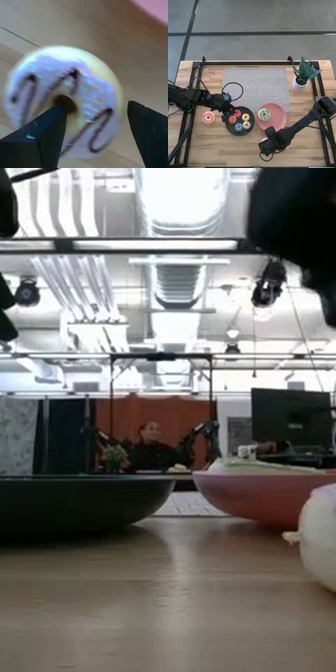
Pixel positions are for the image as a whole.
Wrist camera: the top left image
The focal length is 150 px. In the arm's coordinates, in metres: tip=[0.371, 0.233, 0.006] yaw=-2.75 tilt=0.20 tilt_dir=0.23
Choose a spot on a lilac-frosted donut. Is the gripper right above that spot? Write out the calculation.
Lilac-frosted donut: at (65, 101)
Going straight down, the gripper lands at: (100, 109)
Gap right in the image ≈ -0.020 m
Gap up in the image ≈ 0.011 m
Image right, in the arm's axes = (cos(yaw), sin(yaw)) = (cos(-2.75), sin(-2.75)) = (-0.924, -0.382)
Image up, in the arm's axes = (-sin(yaw), cos(yaw)) = (0.382, -0.924)
Move = gap right · image right + gap up · image up = -0.020 · (-0.924, -0.382) + 0.011 · (0.382, -0.924) = (0.023, -0.003) m
Target = tip + move = (0.371, 0.233) + (0.023, -0.003) = (0.394, 0.230) m
Distance to move = √(0.023² + (-0.003)²) = 0.023 m
Lined up (within 0.02 m)? 0.023 ≥ 0.02, so no
